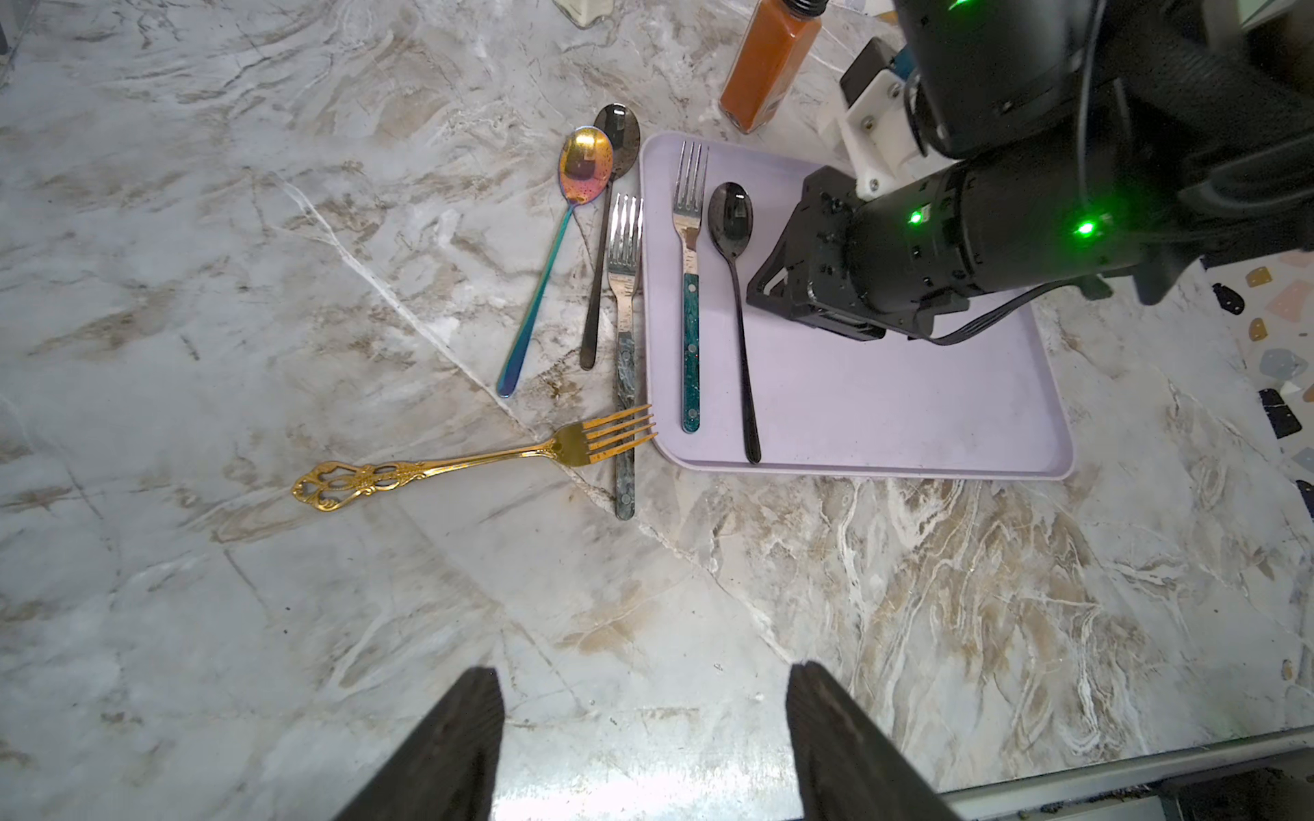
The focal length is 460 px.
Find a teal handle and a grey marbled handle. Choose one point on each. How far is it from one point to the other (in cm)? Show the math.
Teal handle: pixel (508, 380), depth ≈ 29.5 cm
Grey marbled handle: pixel (627, 380), depth ≈ 30.9 cm
Difference in the image plane ≈ 7.5 cm
Depth difference = 30.9 − 29.5 = 1.4 cm
Total distance = √(difference in the image plane² + depth difference²) = √(7.5² + 1.4²) = 7.6 cm
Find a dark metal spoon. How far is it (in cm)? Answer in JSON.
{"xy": [732, 206], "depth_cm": 35.5}
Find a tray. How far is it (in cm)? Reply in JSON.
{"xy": [892, 406], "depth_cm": 36.8}
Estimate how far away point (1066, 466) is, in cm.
39.2
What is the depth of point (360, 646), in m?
0.24
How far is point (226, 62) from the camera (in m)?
0.31
